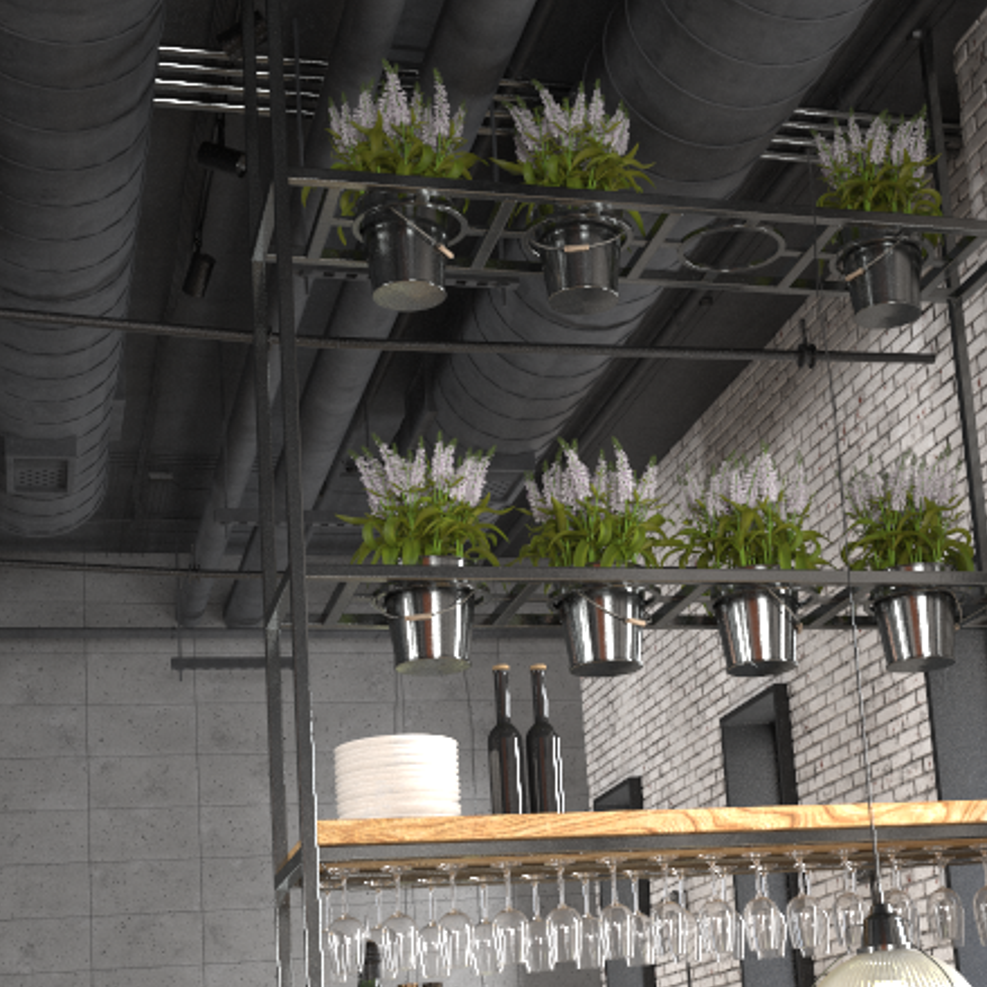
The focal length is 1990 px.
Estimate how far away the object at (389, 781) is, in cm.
543.9
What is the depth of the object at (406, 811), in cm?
542.2
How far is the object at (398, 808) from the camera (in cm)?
542.5
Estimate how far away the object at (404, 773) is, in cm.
544.3
